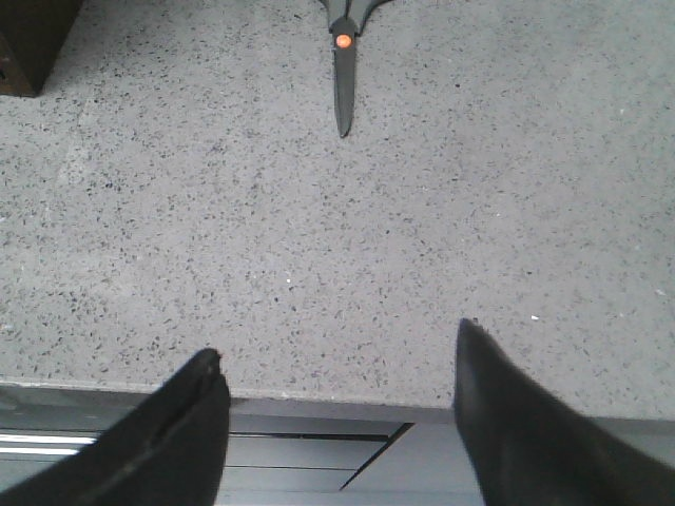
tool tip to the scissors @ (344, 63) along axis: 27 cm
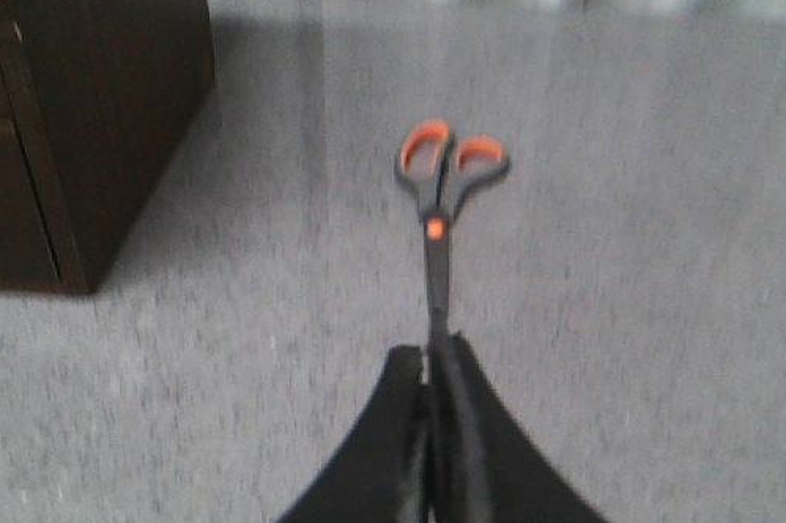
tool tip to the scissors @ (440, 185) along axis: 38 cm
